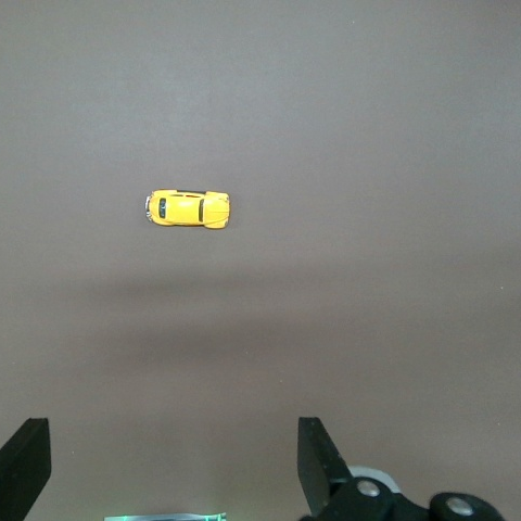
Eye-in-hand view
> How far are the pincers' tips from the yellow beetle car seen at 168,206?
39.8 centimeters
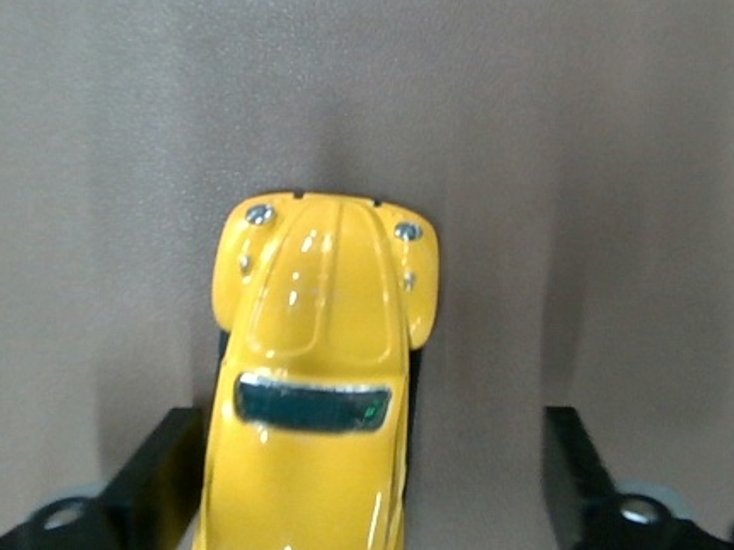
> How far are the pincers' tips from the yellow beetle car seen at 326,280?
5.7 centimeters
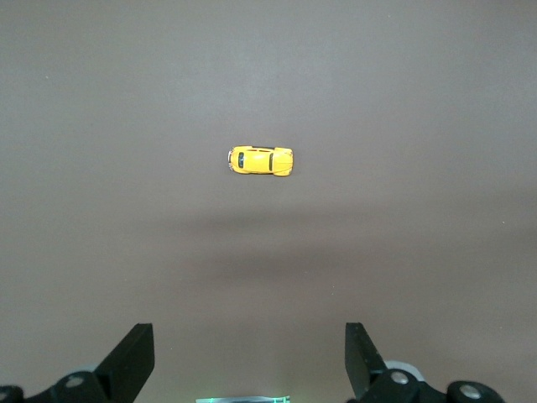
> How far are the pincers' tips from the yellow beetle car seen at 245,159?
39.8 centimeters
